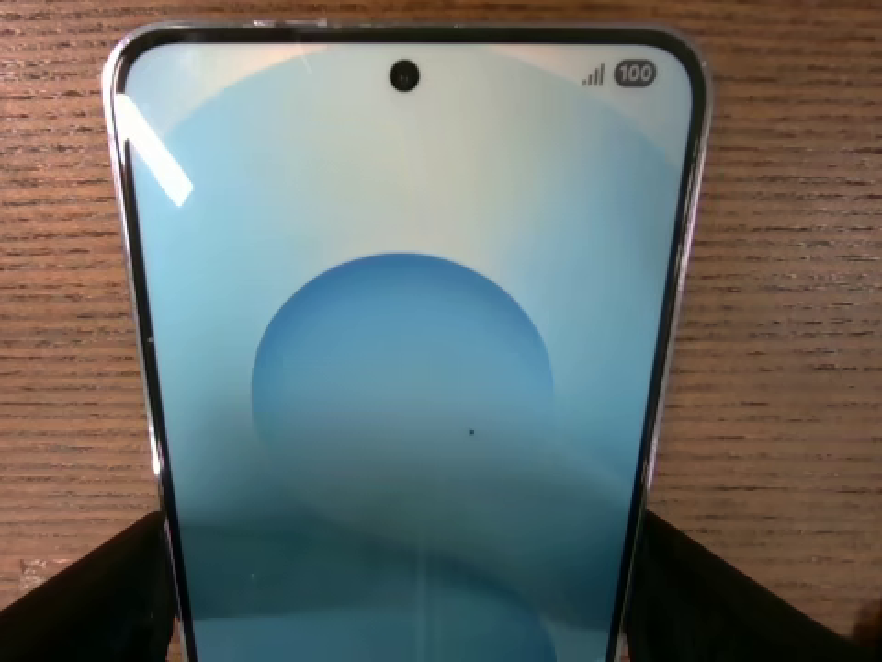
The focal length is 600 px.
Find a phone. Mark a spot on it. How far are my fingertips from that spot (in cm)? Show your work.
Where the fingertips would meet: pixel (395, 543), depth ≈ 9.5 cm
Phone: pixel (407, 190), depth ≈ 7.3 cm
Ahead = object depth − fingertip depth = 7.3 − 9.5 = -2.2 cm
Right of the fingertips ≈ 0.2 cm
Down from the fingertips ≈ -5.1 cm
Distance = √(ahead² + right² + down²) = √((-2.2)² + 0.2² + (-5.1)²) = 5.6 cm
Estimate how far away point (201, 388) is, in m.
0.082
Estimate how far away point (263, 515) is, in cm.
8.8
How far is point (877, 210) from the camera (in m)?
0.083
